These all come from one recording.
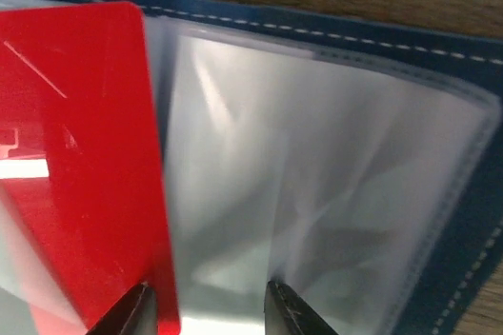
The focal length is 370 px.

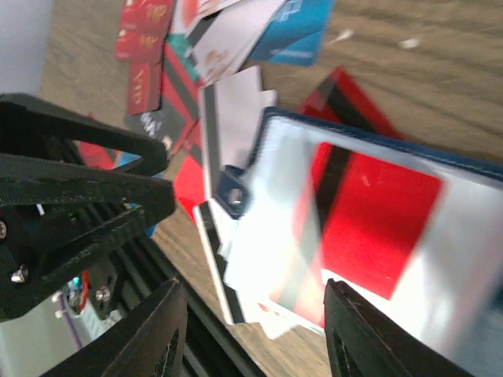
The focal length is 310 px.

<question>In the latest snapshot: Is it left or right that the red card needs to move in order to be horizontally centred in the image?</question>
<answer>right</answer>
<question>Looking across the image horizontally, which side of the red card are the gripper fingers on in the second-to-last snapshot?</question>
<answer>right</answer>
